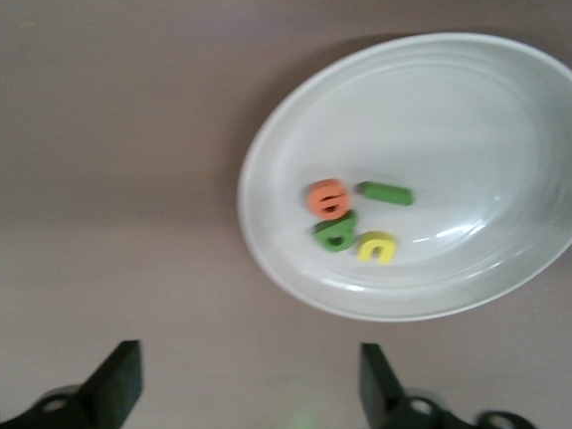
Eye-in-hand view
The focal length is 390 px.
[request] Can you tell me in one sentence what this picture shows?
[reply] A white oval plate holding a few small, colourful letter-shaped pieces sits on a plain, dull beige surface, with two dark gripper fingers at the bottom edge.
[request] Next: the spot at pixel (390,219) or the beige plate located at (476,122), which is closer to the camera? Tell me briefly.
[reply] the beige plate located at (476,122)
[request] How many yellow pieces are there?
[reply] There is one yellow piece.
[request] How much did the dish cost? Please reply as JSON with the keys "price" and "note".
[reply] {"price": null, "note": "The price can't be told from the photo."}
